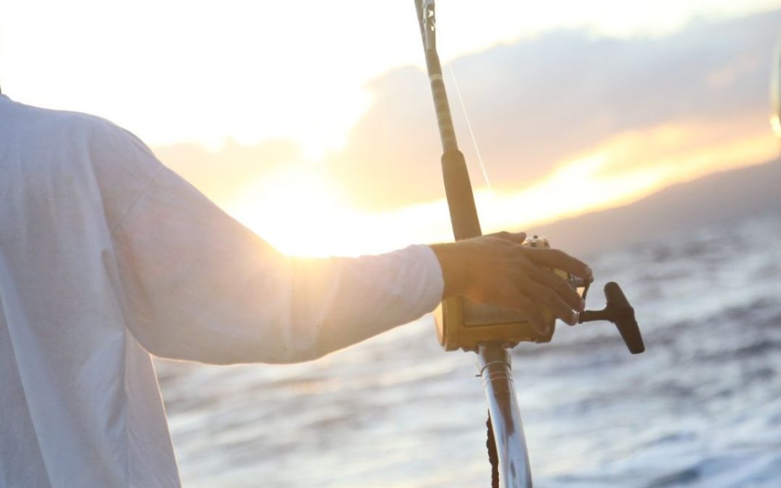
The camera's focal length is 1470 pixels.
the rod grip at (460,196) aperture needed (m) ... 0.03
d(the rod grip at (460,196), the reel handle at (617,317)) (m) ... 0.32
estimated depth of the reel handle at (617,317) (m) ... 1.57
